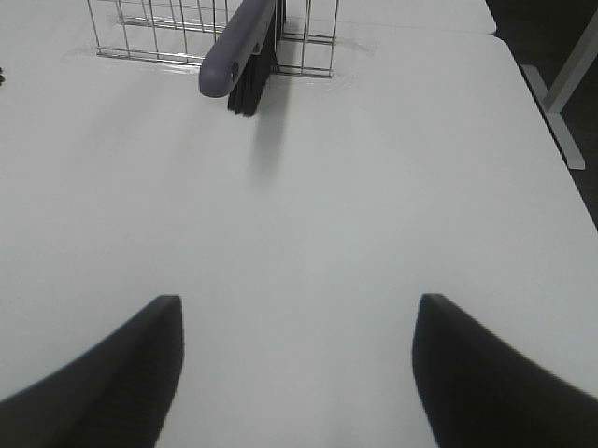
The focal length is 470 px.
What is the distance between the camera and the point at x=34, y=45 in mm? Format: JSON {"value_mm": 589}
Along the camera's viewing axis, how much farther is the point at x=589, y=153 than the rack @ x=187, y=27 in mm? Format: JSON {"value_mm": 939}
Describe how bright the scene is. Bright and evenly lit
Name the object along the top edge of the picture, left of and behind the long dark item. A wire rack
Is the point @ x=570, y=76 further away from the camera than the point at x=10, y=77? Format: JSON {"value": true}
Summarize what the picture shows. A mostly empty white tabletop has a wire rack and a long dark object at its far edge, with two dark gripper fingers at the bottom corners.
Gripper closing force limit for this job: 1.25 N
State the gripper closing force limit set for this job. 1.25 N
